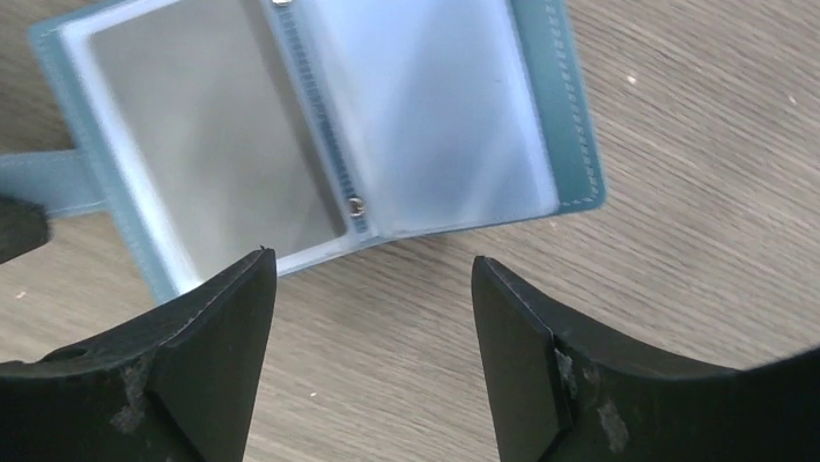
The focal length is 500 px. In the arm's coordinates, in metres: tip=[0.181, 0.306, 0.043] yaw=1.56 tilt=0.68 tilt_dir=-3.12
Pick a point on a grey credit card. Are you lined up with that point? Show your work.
Grey credit card: pixel (202, 122)
Going straight down, the gripper lands at: (371, 246)
Offset right in the picture: about -0.054 m
Offset up in the picture: about 0.042 m
Picture right, in the arm's axes = (cos(yaw), sin(yaw)) = (cos(1.56), sin(1.56)) = (0.011, 1.000)
Picture up, in the arm's axes = (-sin(yaw), cos(yaw)) = (-1.000, 0.011)
Move = offset right * picture right + offset up * picture up = -0.054 * (0.011, 1.000) + 0.042 * (-1.000, 0.011) = (-0.043, -0.054) m
Goal = tip + move = (0.181, 0.306) + (-0.043, -0.054) = (0.138, 0.252) m
Length of the move = sqrt((-0.043)^2 + (-0.054)^2) = 0.069 m
Lined up (within 0.02 m)? 0.069 >= 0.02, so no
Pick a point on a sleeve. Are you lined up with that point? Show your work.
Sleeve: pixel (429, 82)
Going straight down, the gripper lands at: (371, 246)
Offset right in the picture: about 0.017 m
Offset up in the picture: about 0.054 m
Picture right, in the arm's axes = (cos(yaw), sin(yaw)) = (cos(1.56), sin(1.56)) = (0.011, 1.000)
Picture up, in the arm's axes = (-sin(yaw), cos(yaw)) = (-1.000, 0.011)
Move = offset right * picture right + offset up * picture up = 0.017 * (0.011, 1.000) + 0.054 * (-1.000, 0.011) = (-0.054, 0.018) m
Goal = tip + move = (0.181, 0.306) + (-0.054, 0.018) = (0.127, 0.324) m
Length of the move = sqrt((-0.054)^2 + 0.018^2) = 0.057 m
Lined up (within 0.02 m)? 0.057 >= 0.02, so no
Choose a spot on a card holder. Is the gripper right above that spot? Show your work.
Card holder: pixel (567, 104)
Going straight down, the gripper lands at: (371, 246)
Offset right in the picture: about 0.054 m
Offset up in the picture: about 0.049 m
Picture right, in the arm's axes = (cos(yaw), sin(yaw)) = (cos(1.56), sin(1.56)) = (0.011, 1.000)
Picture up, in the arm's axes = (-sin(yaw), cos(yaw)) = (-1.000, 0.011)
Move = offset right * picture right + offset up * picture up = 0.054 * (0.011, 1.000) + 0.049 * (-1.000, 0.011) = (-0.048, 0.055) m
Goal = tip + move = (0.181, 0.306) + (-0.048, 0.055) = (0.133, 0.361) m
Length of the move = sqrt((-0.048)^2 + 0.055^2) = 0.073 m
Lined up (within 0.02 m)? 0.073 >= 0.02, so no
